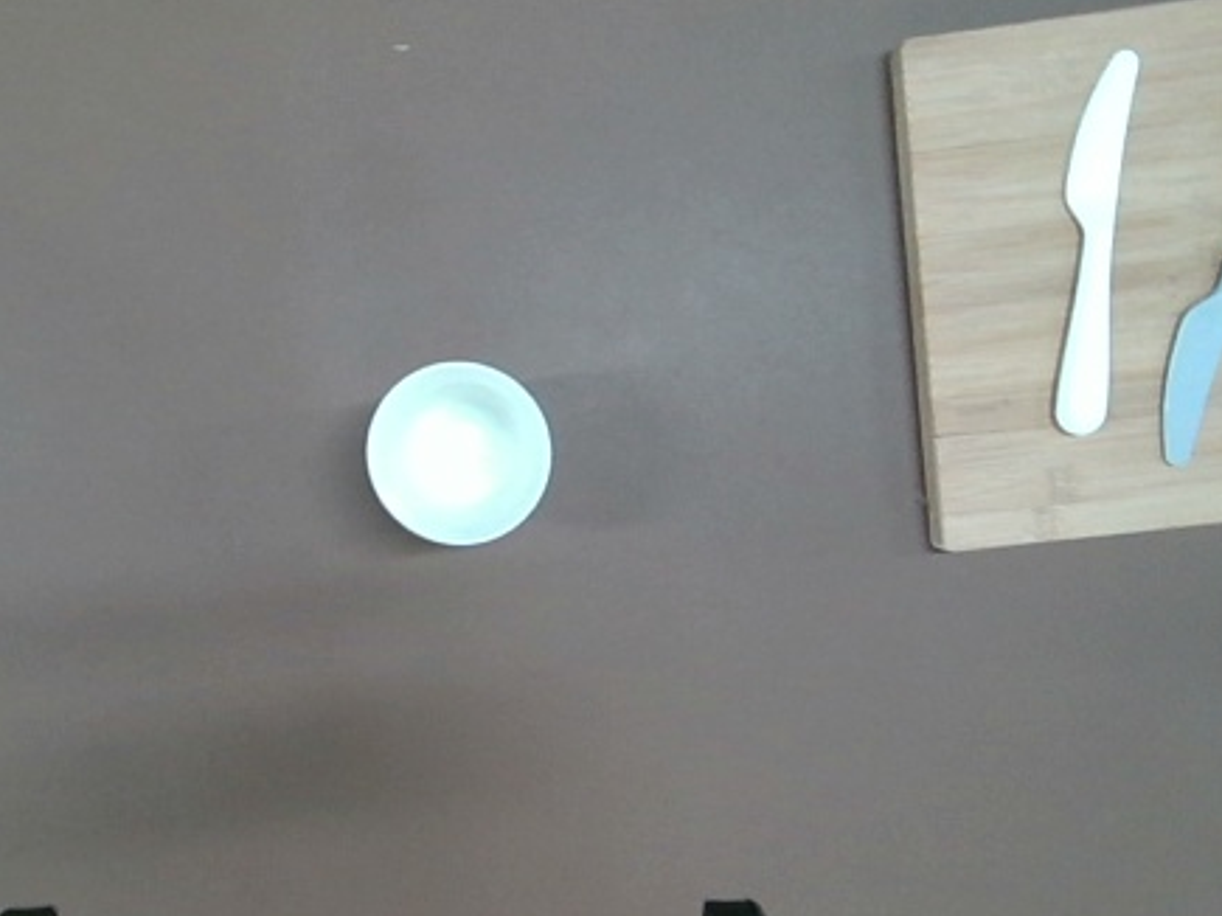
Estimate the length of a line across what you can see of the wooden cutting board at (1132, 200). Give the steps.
True size ≈ 23.7 cm
Endpoints: (1115, 12), (1162, 527)
Apparent size = sqrt((1162 - 1115)^2 + (527 - 12)^2) = 517 px
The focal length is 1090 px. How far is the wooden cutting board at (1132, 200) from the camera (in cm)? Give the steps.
Distance from the camera = focal length * true size / apparent size = 1090 * 23.7 / 517 = 50.0 cm
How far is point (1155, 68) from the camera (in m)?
0.49
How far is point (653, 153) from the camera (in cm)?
51.7
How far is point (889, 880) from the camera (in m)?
0.54
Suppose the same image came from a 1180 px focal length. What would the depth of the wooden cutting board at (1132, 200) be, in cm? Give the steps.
Distance from the camera = focal length * true size / apparent size = 1180 * 23.7 / 517 = 54.1 cm
